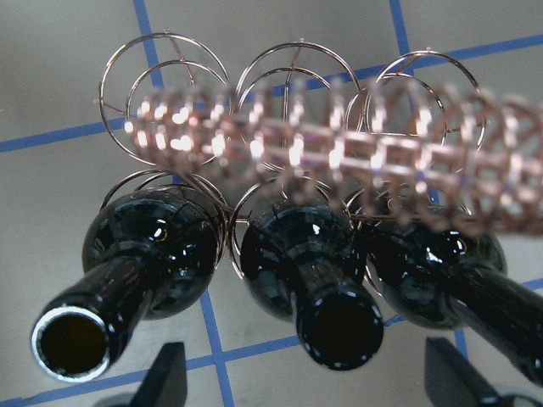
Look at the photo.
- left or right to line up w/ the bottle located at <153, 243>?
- Left!
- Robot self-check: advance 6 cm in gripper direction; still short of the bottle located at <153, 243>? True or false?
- false
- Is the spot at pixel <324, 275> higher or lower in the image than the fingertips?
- Higher
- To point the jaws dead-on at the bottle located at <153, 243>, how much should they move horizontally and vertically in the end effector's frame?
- Left: 6.8 cm / up: 3.8 cm
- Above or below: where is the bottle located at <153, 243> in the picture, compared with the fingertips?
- Above
